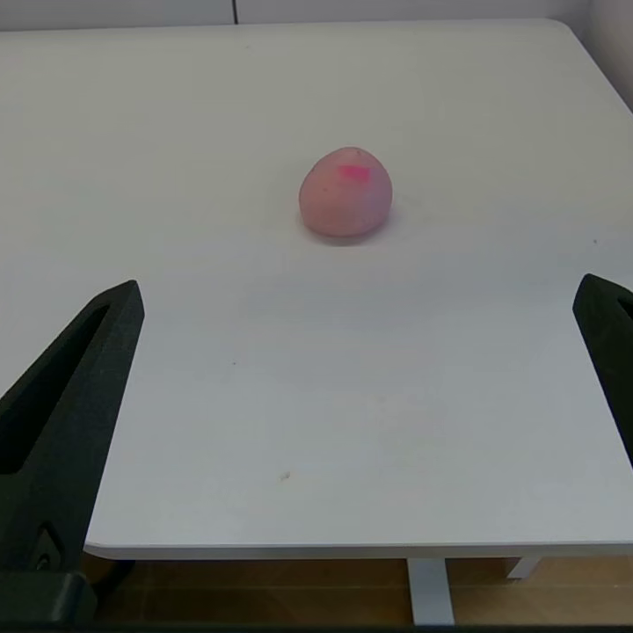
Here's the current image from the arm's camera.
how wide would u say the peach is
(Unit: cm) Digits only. 6.2
